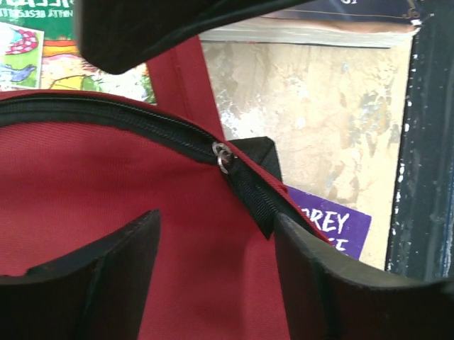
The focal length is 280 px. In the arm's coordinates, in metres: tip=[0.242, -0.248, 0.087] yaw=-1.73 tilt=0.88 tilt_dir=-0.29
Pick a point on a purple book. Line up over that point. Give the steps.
Purple book: at (345, 226)
Spot straight below the gripper: (212, 214)
Offset right in the picture: about 0.112 m
Offset up in the picture: about -0.016 m
Picture right, in the arm's axes = (cos(yaw), sin(yaw)) = (cos(-1.73), sin(-1.73)) = (-0.159, -0.987)
Picture up, in the arm's axes = (-sin(yaw), cos(yaw)) = (0.987, -0.159)
Move = offset right * picture right + offset up * picture up = 0.112 * (-0.159, -0.987) + (-0.016) * (0.987, -0.159) = (-0.034, -0.108) m
New position = tip + move = (0.242, -0.248) + (-0.034, -0.108) = (0.208, -0.356) m
Length of the move = sqrt((-0.034)^2 + (-0.108)^2) = 0.113 m
Lined up to begin with (within 0.02 m)? 0.113 >= 0.02, so no
